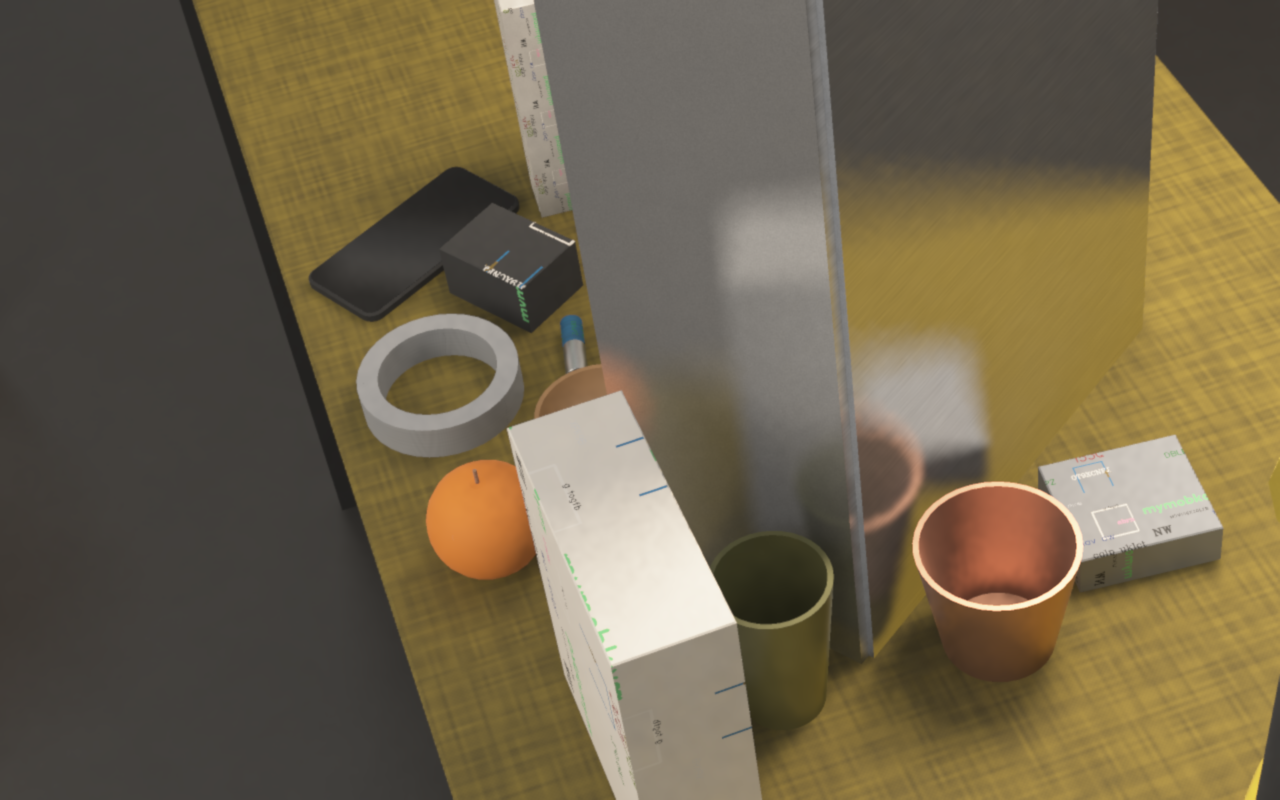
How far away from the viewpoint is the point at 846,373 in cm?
113.8

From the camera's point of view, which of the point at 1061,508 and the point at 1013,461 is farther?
the point at 1013,461

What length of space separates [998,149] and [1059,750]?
0.321m

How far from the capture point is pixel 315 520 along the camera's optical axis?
7.771 feet

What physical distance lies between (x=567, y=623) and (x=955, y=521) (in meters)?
0.230

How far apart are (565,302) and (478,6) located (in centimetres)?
34.3

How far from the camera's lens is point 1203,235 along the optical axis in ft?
4.916

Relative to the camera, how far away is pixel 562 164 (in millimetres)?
1560

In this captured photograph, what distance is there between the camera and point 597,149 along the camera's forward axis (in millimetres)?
1134

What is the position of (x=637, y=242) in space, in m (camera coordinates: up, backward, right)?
(0.079, -1.164, -0.001)

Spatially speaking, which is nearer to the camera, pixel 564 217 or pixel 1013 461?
pixel 1013 461

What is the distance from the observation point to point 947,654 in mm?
1286

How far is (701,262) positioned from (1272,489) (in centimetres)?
43.0

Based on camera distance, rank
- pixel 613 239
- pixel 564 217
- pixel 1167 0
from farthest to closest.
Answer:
1. pixel 1167 0
2. pixel 564 217
3. pixel 613 239

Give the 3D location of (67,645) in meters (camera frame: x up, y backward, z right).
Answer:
(-0.241, -2.292, -0.562)

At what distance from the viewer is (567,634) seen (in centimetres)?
121.3

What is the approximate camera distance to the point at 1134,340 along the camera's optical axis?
144.1 cm
